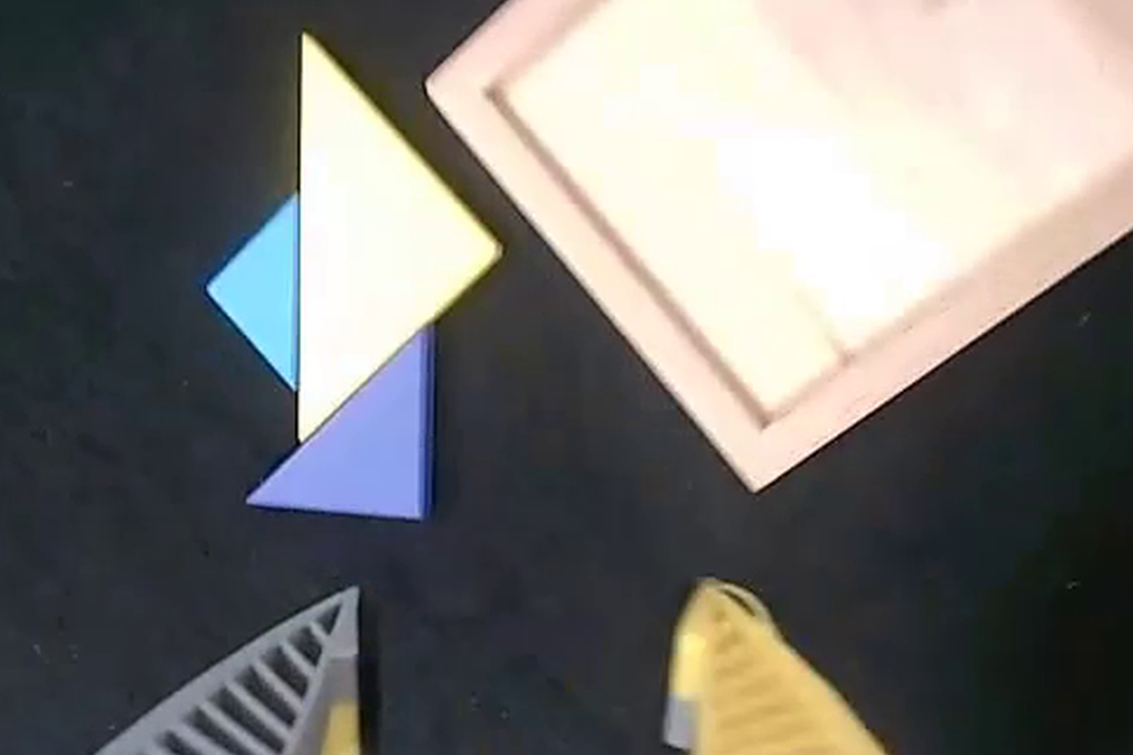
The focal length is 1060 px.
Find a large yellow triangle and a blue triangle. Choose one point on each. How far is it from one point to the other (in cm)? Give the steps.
Large yellow triangle: pixel (392, 245), depth ≈ 25.7 cm
Blue triangle: pixel (256, 284), depth ≈ 26.8 cm
Gap in the image plane ≈ 3.5 cm
Depth gap = 26.8 - 25.7 = 1.1 cm
Straight-line distance = sqrt(gap in the image plane^2 + depth gap^2) = sqrt(3.5^2 + 1.1^2) = 3.7 cm
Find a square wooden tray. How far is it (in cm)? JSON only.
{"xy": [815, 137], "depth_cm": 22.9}
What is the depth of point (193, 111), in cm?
26.7
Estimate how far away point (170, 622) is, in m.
0.295
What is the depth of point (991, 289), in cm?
22.4
